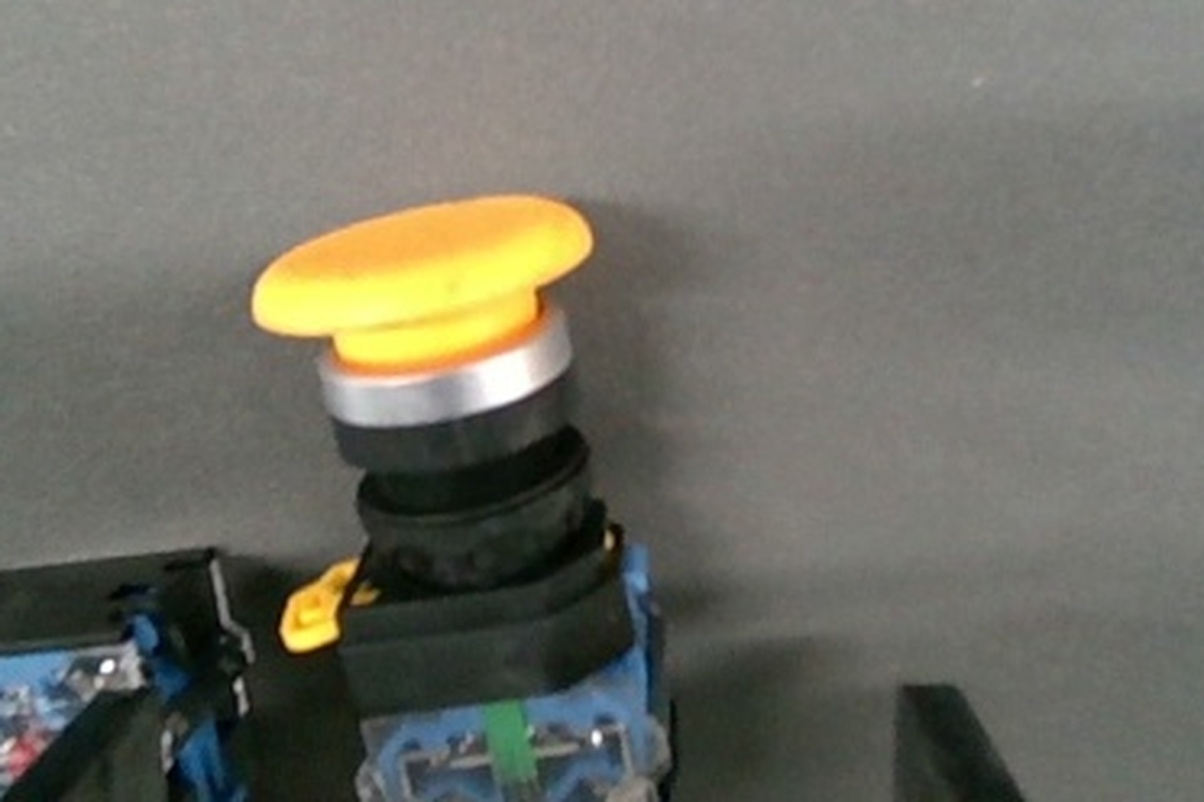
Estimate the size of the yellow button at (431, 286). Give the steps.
True size: about 3.8 cm
Opposite edges: (254, 316), (576, 263)
Apparent size = sqrt((576 - 254)^2 + (316 - 263)^2) = 326 px
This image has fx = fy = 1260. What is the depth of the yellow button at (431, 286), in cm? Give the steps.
Distance = focal length * true size / apparent size = 1260 * 3.8 / 326 = 14.7 cm
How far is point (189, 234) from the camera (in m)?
0.161
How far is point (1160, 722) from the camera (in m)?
0.168
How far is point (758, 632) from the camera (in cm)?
16.9
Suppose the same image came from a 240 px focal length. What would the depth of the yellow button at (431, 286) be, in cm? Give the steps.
Distance = focal length * true size / apparent size = 240 * 3.8 / 326 = 2.8 cm
